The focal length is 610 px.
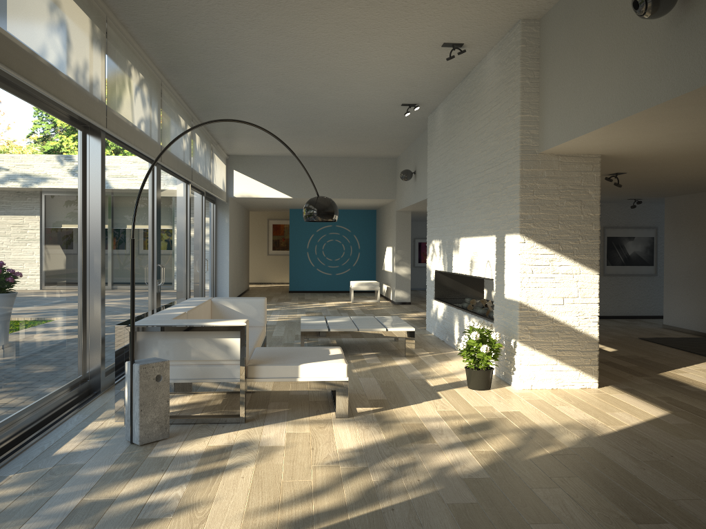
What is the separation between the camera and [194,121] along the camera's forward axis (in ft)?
28.6

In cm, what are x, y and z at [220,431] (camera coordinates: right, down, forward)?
(-83, 110, 385)

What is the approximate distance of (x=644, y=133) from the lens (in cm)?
418

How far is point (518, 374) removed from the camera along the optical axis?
505 centimetres

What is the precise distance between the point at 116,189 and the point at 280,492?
3428 millimetres

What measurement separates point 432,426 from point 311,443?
852 millimetres

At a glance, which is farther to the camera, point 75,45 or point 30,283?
point 75,45

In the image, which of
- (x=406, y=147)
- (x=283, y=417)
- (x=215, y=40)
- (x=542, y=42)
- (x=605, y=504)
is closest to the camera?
(x=605, y=504)

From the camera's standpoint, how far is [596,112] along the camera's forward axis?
4.04 metres

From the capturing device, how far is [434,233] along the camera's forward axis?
27.2 ft

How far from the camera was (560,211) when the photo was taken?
506 centimetres

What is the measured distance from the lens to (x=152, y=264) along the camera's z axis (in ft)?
21.6

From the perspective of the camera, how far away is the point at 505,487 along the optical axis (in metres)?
2.97

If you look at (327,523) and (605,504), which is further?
(605,504)

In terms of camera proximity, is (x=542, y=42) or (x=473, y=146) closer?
(x=542, y=42)

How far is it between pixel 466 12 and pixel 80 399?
4.25m

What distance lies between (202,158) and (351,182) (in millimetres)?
3933

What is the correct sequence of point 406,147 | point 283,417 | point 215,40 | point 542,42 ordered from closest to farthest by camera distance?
point 283,417 → point 542,42 → point 215,40 → point 406,147

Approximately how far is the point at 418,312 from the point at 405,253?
1873 mm

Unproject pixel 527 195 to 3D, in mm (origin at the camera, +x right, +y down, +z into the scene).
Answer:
(1440, -500, 5036)

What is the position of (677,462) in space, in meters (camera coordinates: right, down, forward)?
(1.77, 1.12, 3.33)

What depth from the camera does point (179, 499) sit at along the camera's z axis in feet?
9.18

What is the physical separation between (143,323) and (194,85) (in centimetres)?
392
